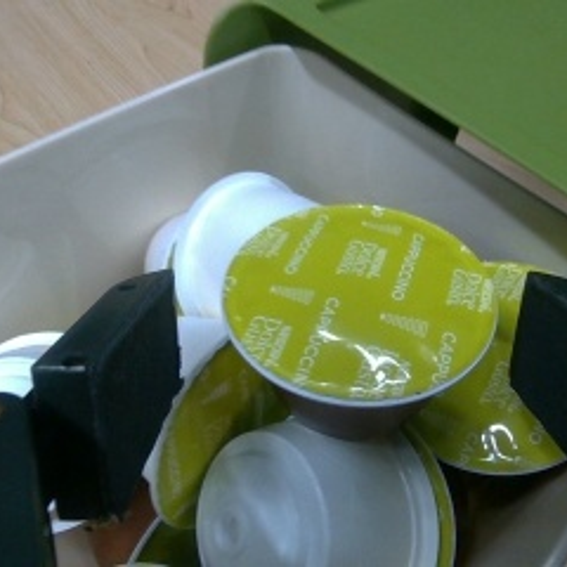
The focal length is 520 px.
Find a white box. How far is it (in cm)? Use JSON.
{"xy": [43, 201], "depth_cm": 13.2}
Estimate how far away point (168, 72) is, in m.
0.34
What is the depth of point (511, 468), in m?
0.11
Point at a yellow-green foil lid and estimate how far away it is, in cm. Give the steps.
Position in the image: (357, 303)
Edges: (225, 303), (497, 303)
Apparent size = 497 − 225 = 272 px
True size ≈ 4.7 cm
Distance = focal length × true size / apparent size = 520 × 4.7 / 272 = 9.0 cm
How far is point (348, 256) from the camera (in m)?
0.11
